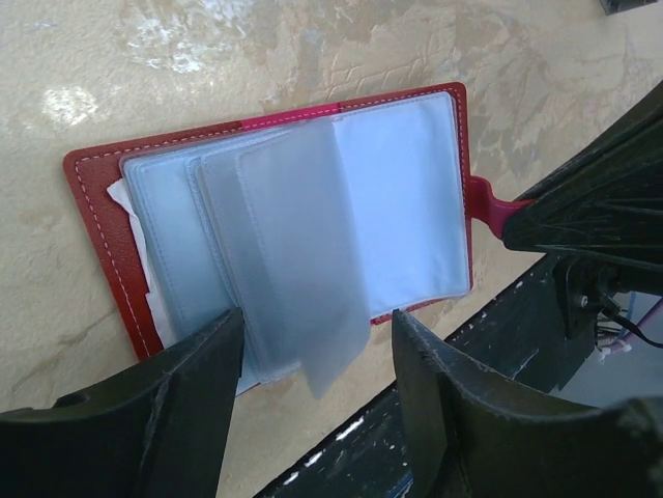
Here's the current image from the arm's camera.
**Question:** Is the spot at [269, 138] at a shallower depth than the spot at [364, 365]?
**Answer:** yes

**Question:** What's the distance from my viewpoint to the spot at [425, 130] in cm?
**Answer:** approximately 17.5 cm

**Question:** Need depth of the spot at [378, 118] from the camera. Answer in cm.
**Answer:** approximately 16.5 cm

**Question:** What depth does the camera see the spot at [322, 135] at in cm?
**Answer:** approximately 15.5 cm

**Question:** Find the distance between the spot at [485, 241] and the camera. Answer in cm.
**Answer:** approximately 25.3 cm

